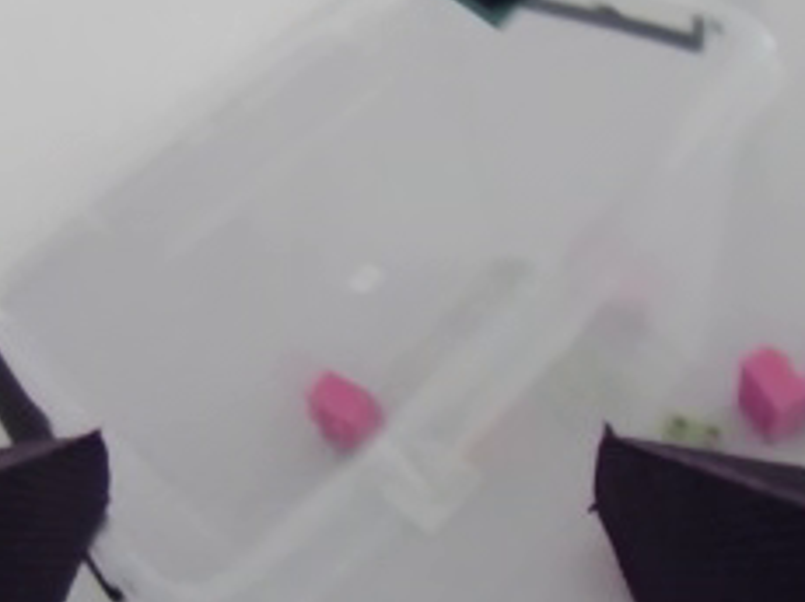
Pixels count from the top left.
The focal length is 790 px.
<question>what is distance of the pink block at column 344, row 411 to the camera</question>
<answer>37.4 centimeters</answer>
